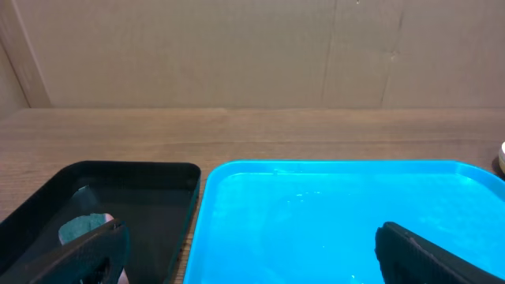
Quick one: lateral offset from the jaws to the black tray located at (143, 192)?
(A) right: 151mm
(B) left: 151mm
B
How far ahead of the fingertips is the black tray located at (143, 192), measured along the gripper's pointing direction?
(A) 123mm
(B) 214mm
B
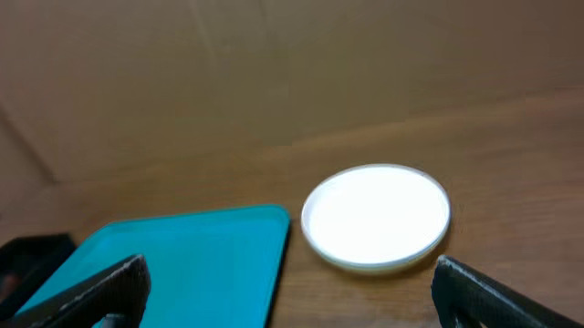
Quick one: lateral offset from the jaws to the turquoise tray located at (212, 251)?
(A) right: 118mm
(B) left: 118mm
B
How far ahead of the fingertips is the white plate located at (376, 210), measured along the gripper's pointing direction?
(A) 274mm
(B) 133mm
A
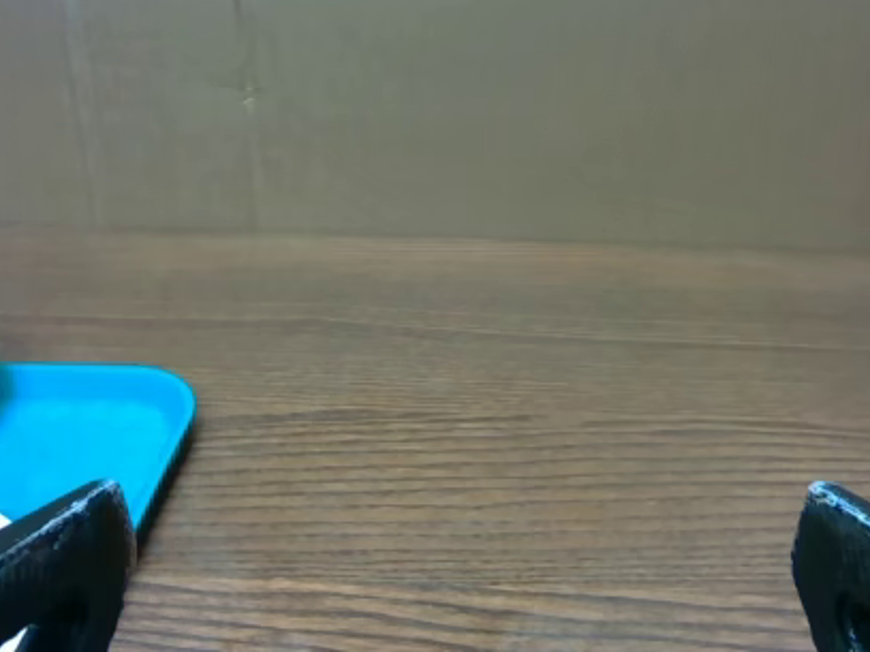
Quick one: lateral offset from the jaws to the turquoise tray located at (73, 424)?
(A) left: 216mm
(B) right: 216mm
A
How far ahead of the fingertips is the turquoise tray located at (73, 424), measured along the gripper's pointing direction?
(A) 62mm
(B) 121mm
(C) 238mm
C
